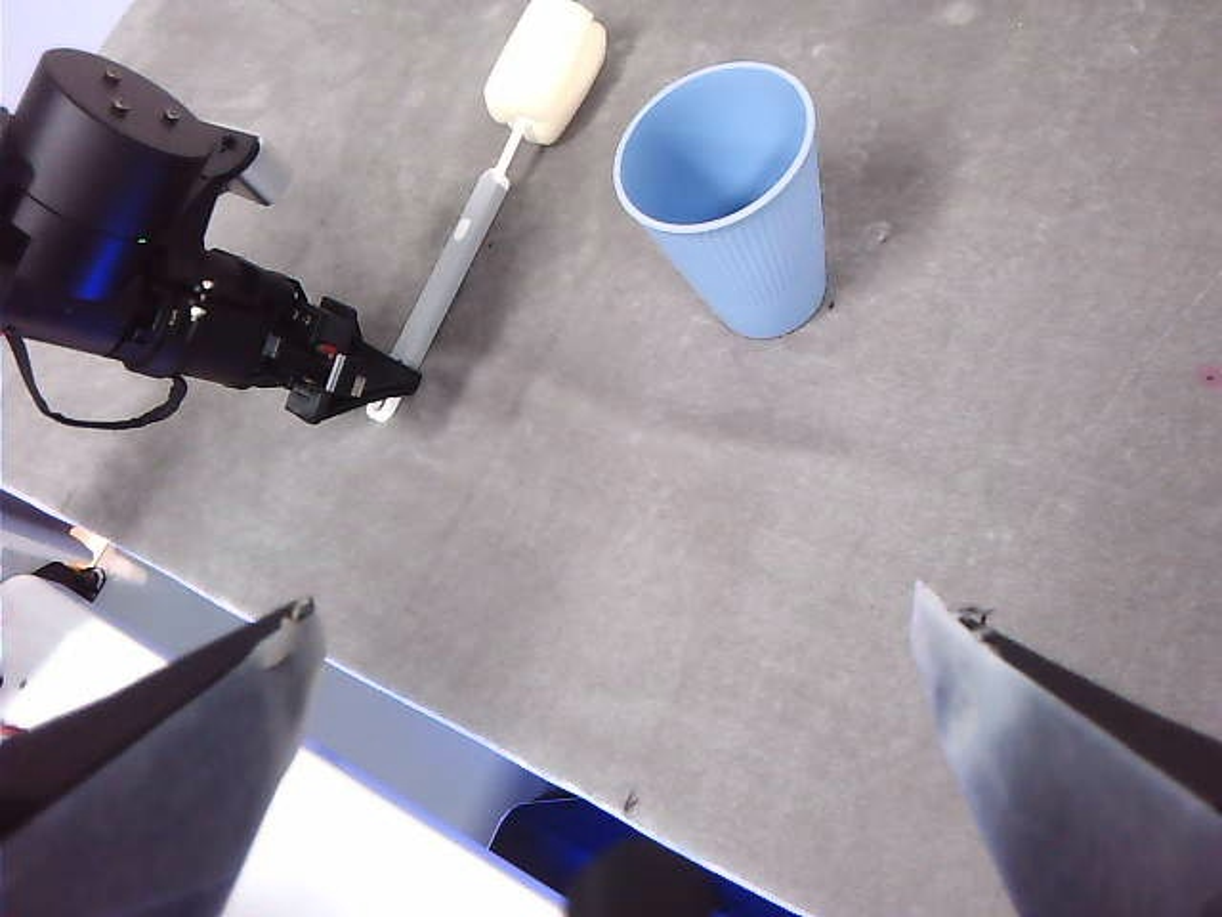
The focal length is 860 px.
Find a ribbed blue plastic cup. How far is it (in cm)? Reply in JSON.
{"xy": [718, 157], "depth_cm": 39.0}
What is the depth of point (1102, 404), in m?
0.356
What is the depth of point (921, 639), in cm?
13.0
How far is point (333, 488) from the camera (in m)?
0.495
